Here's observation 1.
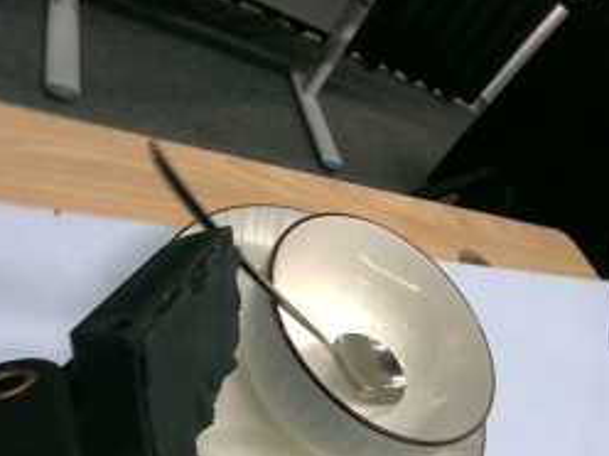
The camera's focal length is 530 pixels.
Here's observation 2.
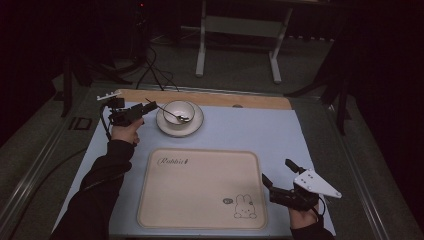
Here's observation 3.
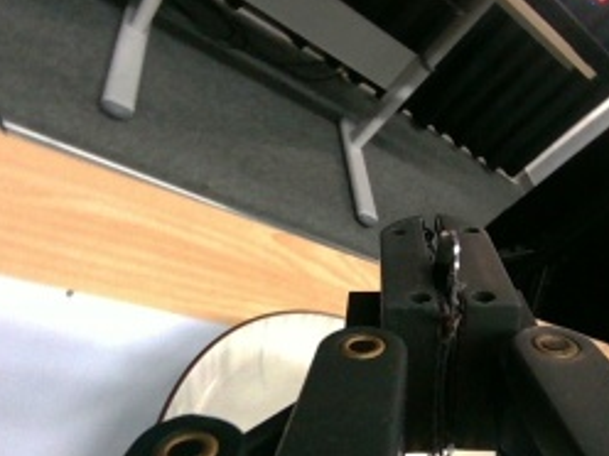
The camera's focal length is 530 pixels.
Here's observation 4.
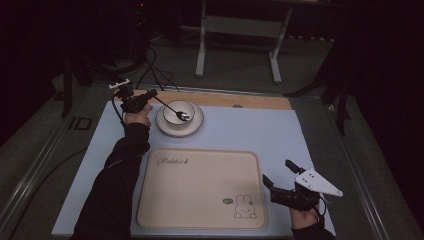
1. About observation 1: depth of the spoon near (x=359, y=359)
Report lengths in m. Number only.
0.25
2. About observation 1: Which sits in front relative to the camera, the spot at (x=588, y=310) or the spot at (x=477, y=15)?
spot at (x=588, y=310)
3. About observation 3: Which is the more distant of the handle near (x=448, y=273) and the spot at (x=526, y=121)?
spot at (x=526, y=121)
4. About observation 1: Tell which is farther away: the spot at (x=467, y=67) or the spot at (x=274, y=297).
spot at (x=467, y=67)
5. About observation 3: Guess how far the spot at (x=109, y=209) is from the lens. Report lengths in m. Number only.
0.29
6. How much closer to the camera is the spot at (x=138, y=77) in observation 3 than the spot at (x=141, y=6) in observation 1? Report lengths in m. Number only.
0.39
